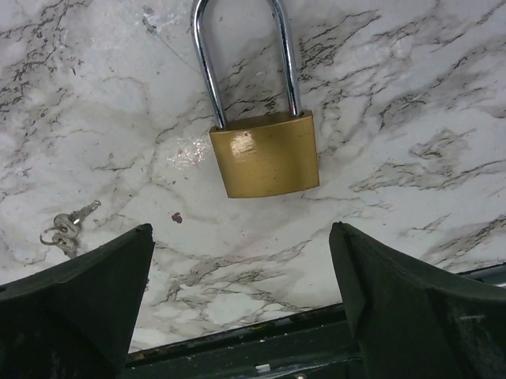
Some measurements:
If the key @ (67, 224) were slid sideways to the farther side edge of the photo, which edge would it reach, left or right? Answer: Right
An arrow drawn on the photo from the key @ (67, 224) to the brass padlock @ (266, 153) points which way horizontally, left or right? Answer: Right
